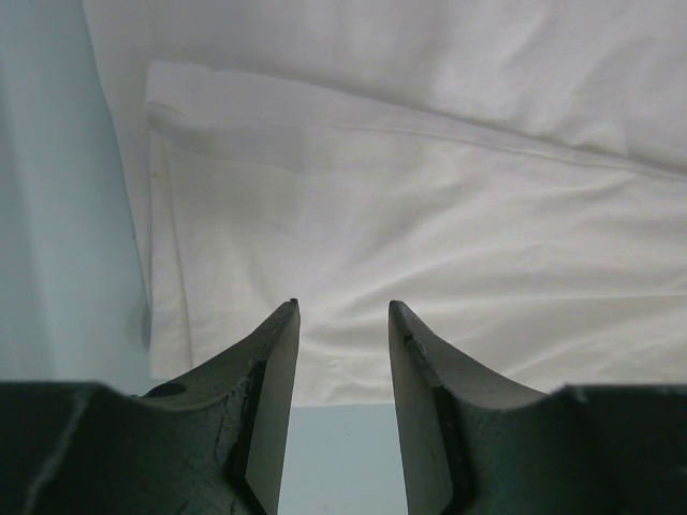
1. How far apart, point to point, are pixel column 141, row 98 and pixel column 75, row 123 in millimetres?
28 mm
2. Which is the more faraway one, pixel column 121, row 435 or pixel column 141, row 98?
pixel column 141, row 98
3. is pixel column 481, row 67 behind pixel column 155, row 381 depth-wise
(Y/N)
N
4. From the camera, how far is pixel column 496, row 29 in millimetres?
146 mm
